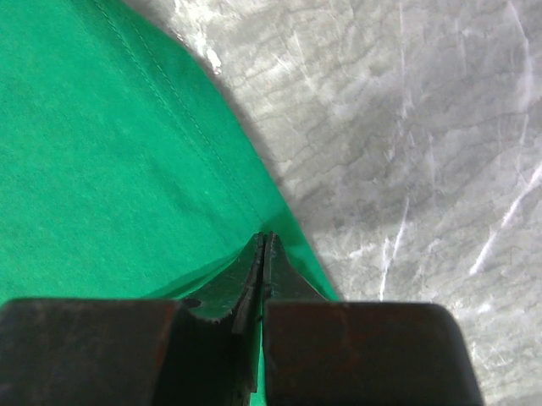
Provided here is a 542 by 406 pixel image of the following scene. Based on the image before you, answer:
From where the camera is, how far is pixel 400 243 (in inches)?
6.27

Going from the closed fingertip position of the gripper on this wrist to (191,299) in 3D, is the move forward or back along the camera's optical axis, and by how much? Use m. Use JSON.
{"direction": "back", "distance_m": 0.071}

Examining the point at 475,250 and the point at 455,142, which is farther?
the point at 475,250

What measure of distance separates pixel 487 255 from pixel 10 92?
221mm

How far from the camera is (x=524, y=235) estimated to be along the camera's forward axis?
6.16 inches

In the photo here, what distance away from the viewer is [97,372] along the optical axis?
0.030 meters

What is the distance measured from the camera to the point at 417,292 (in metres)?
0.172

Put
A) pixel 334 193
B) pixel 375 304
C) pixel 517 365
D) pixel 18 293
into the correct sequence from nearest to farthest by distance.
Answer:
pixel 375 304
pixel 334 193
pixel 18 293
pixel 517 365

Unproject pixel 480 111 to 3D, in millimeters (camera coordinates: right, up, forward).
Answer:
(81, 36, 132)

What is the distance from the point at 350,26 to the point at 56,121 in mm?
121

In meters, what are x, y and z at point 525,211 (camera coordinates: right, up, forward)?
(0.114, -0.005, 0.151)

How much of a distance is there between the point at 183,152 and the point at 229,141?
2.0 cm

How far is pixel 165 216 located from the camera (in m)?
0.155

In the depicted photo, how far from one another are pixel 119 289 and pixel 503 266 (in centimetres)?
19.6

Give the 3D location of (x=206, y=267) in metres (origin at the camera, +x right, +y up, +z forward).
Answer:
(-0.036, -0.033, 0.167)

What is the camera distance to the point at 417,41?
12.1 cm

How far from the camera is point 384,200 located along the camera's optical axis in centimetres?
14.9

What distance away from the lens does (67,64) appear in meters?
0.123

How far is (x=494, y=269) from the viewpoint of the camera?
16.5 centimetres

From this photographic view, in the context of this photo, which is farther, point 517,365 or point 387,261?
point 517,365

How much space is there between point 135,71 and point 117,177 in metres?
0.047

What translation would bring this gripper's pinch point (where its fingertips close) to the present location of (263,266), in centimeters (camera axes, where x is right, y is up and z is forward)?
(0.1, -0.2, -4.3)

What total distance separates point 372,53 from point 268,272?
88 mm

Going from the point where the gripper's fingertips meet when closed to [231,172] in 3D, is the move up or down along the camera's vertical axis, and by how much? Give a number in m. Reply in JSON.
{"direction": "up", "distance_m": 0.031}

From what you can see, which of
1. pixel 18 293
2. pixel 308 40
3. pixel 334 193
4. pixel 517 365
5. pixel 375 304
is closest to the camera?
pixel 375 304

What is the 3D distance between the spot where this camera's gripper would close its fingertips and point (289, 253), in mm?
17

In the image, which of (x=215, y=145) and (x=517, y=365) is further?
(x=517, y=365)
